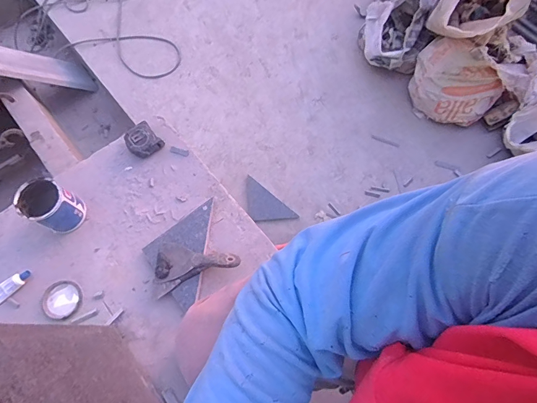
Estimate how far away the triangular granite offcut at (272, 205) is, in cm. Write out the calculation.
Endpoints: (247, 176), (298, 218)
Physical size ≈ 28.0 cm
Size in the image = sqrt((298 - 247)^2 + (218 - 176)^2) = 66 px
Focal length ≈ 350 px
Distance = focal length * physical size / size in the image = 350 * 28.0 / 66 = 148.5 cm
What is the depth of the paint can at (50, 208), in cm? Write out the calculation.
Endpoints: (18, 188), (85, 220)
Physical size ≈ 17.6 cm
Size in the image = sqrt((85 - 18)^2 + (220 - 188)^2) = 74 px
Distance = focal length * physical size / size in the image = 350 * 17.6 / 74 = 83.2 cm
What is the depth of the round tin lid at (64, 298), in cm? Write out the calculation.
Endpoints: (41, 300), (81, 300)
Physical size ≈ 9.4 cm
Size in the image = 81 - 41 = 40 px
Distance = focal length * physical size / size in the image = 350 * 9.4 / 40 = 82.2 cm
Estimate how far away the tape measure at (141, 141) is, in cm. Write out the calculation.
Endpoints: (130, 128), (153, 154)
Physical size ≈ 9.2 cm
Size in the image = sqrt((153 - 130)^2 + (154 - 128)^2) = 35 px
Distance = focal length * physical size / size in the image = 350 * 9.2 / 35 = 92.0 cm
